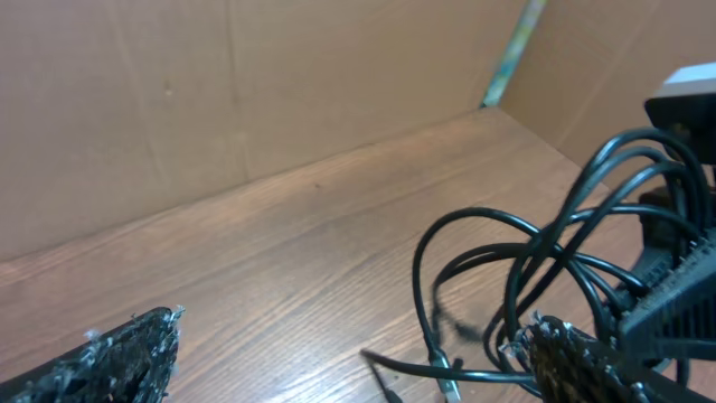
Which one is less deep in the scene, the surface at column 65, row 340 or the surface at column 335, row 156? surface at column 65, row 340
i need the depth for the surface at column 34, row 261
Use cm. 55.1
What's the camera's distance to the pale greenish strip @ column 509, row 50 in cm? 92.7
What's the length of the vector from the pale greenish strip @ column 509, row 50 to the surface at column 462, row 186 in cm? 40.9
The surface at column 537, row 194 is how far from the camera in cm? 81.1
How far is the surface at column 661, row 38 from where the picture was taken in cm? 69.1
